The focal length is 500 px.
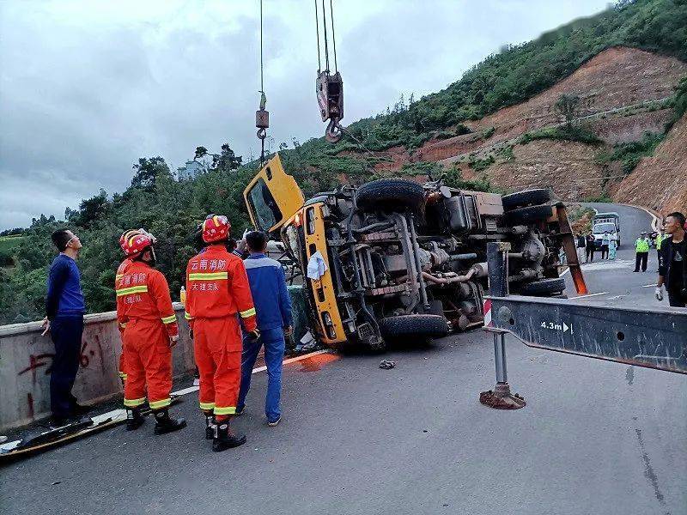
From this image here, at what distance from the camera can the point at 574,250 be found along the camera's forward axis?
335 inches

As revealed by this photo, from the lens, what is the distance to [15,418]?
3887 millimetres

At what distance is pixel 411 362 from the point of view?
5.32 m

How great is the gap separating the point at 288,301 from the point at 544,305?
2.02 metres

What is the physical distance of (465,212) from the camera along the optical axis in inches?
277

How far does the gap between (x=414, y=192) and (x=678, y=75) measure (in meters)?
64.2

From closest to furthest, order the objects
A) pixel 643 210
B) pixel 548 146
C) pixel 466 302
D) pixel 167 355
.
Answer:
pixel 167 355 → pixel 466 302 → pixel 643 210 → pixel 548 146

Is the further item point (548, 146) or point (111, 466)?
point (548, 146)

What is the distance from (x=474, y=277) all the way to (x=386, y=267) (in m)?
2.04

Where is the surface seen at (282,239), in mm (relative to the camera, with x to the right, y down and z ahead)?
(-793, -239, 6422)

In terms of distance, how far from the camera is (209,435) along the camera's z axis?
136 inches

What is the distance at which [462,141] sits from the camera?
6266 cm

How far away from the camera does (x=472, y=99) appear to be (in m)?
77.1

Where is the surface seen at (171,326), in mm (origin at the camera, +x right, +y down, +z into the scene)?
(-1286, 516, 3713)

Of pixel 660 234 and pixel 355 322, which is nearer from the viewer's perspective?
pixel 355 322

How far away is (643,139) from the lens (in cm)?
4897

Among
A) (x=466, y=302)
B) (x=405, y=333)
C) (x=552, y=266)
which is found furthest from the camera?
(x=552, y=266)

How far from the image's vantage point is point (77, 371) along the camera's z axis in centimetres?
430

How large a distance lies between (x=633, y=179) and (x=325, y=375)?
45.6 meters

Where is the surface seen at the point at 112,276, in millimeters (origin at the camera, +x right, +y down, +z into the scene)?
(-5364, 450, 11562)

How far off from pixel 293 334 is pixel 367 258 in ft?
5.16

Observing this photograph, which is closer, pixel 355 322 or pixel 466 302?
pixel 355 322

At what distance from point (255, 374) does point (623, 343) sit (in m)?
3.80
